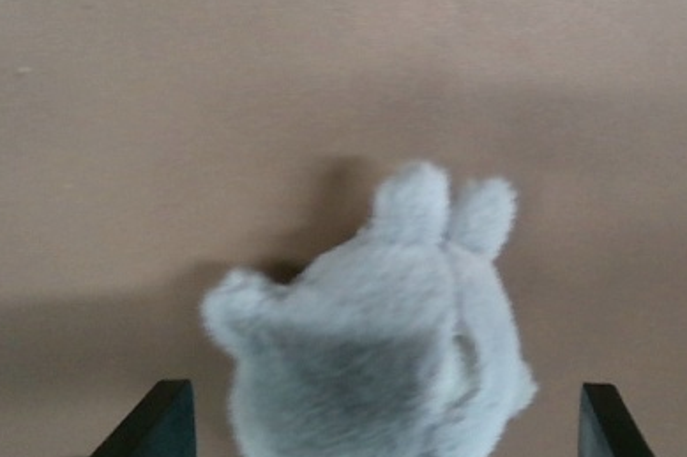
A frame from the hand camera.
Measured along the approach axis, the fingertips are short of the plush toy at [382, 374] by 0.018 m.
